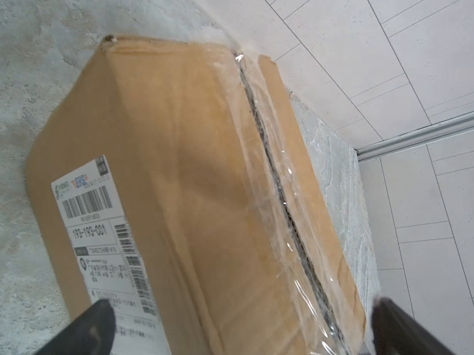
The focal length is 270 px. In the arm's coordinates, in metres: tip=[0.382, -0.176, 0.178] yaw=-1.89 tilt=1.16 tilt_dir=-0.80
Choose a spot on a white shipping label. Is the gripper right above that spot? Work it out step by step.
White shipping label: pixel (103, 235)
Going straight down, the gripper lands at: (208, 314)
Offset right in the picture ≈ -0.025 m
Offset up in the picture ≈ 0.032 m
Picture right, in the arm's axes = (cos(yaw), sin(yaw)) = (cos(-1.89), sin(-1.89)) = (-0.314, -0.949)
Picture up, in the arm's axes = (-sin(yaw), cos(yaw)) = (0.949, -0.314)
Move = offset right * picture right + offset up * picture up = -0.025 * (-0.314, -0.949) + 0.032 * (0.949, -0.314) = (0.038, 0.014) m
New position = tip + move = (0.382, -0.176) + (0.038, 0.014) = (0.420, -0.162) m
Length of the move = sqrt(0.038^2 + 0.014^2) = 0.040 m
Lined up (within 0.02 m)? 0.040 >= 0.02, so no
